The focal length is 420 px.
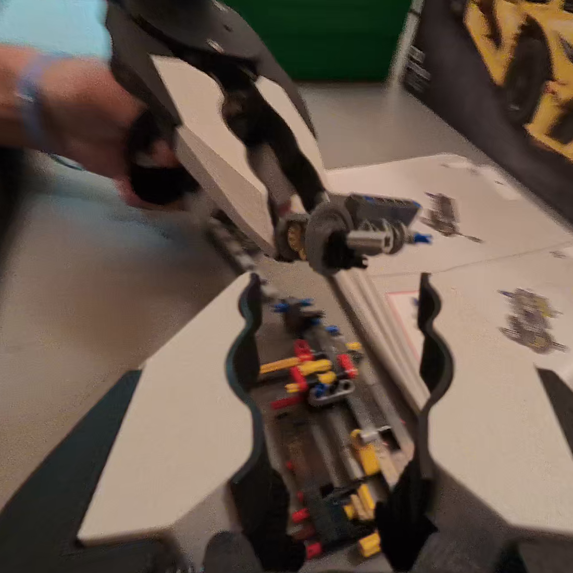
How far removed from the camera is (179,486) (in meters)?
0.068

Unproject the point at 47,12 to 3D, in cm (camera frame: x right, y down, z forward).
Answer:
(-27.4, -32.2, 57.5)

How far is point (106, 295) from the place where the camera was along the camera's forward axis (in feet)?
0.931

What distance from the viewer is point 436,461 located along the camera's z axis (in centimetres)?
6.6

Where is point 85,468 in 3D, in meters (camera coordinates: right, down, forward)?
(-0.033, 0.031, 0.074)

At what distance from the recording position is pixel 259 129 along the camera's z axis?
229 millimetres

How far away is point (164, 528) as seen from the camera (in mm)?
62

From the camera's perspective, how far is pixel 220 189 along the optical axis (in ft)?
0.601

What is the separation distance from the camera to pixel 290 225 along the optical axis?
0.175 metres

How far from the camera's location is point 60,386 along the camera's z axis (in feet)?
0.788

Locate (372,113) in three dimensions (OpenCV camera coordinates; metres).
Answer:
(0.099, -0.187, 0.465)

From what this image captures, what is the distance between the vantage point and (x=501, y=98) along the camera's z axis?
38.8 centimetres
